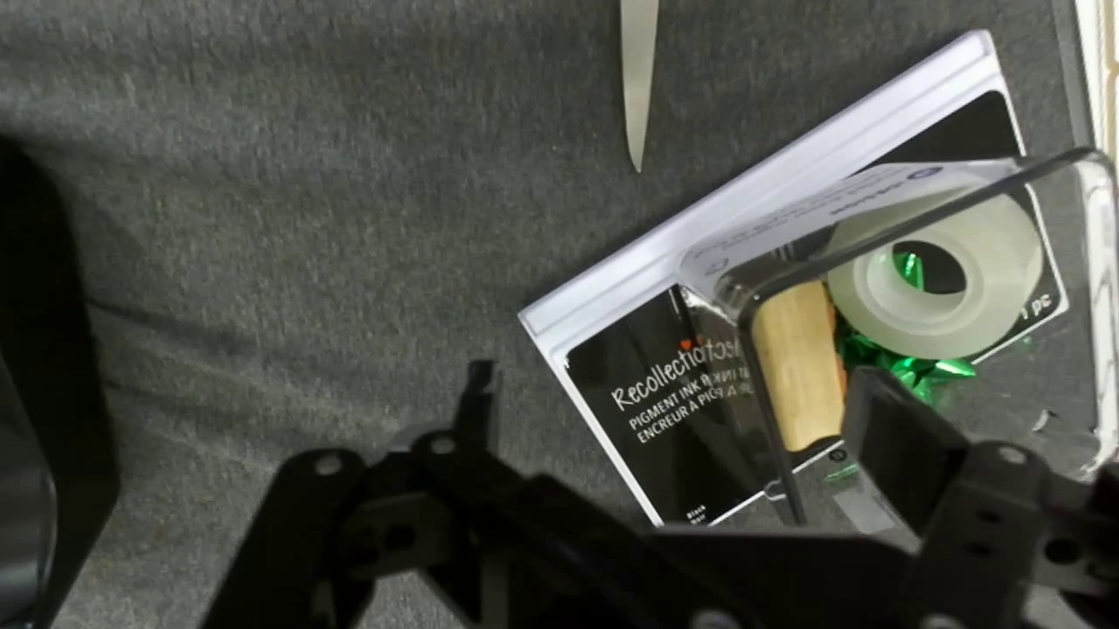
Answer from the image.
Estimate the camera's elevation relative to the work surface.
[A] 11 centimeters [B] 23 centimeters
B
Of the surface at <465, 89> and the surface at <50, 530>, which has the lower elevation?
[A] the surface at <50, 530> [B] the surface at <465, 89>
B
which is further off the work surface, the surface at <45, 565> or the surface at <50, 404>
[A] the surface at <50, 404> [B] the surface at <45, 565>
B
